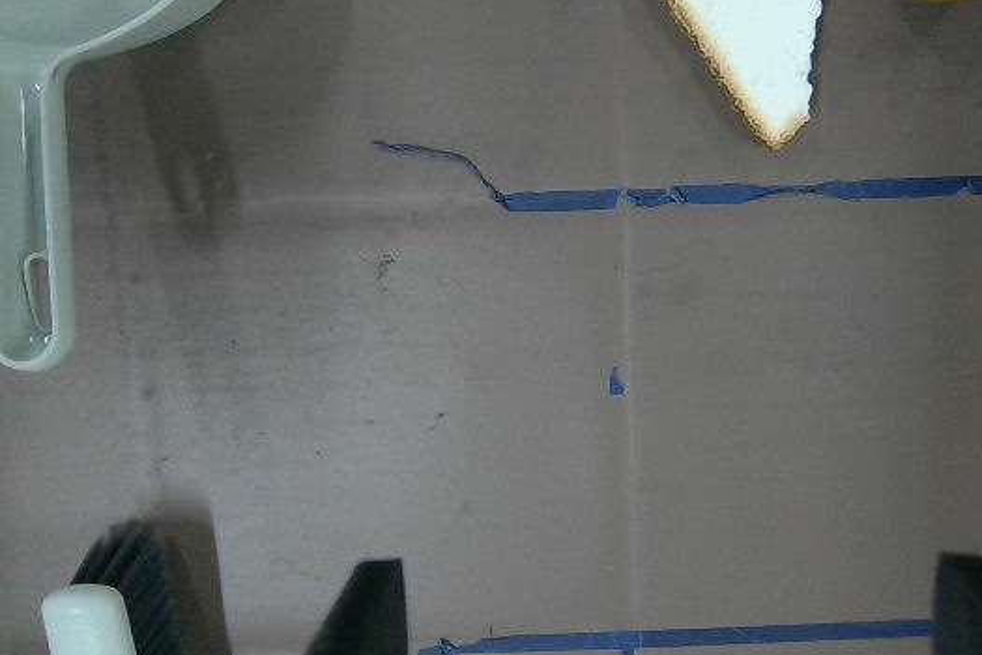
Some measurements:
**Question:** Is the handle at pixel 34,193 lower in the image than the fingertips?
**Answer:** no

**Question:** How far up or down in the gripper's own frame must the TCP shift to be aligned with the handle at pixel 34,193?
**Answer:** up 64 millimeters

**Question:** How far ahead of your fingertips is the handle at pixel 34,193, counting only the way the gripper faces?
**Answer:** 209 millimeters

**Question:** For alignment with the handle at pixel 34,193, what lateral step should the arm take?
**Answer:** left 250 millimeters

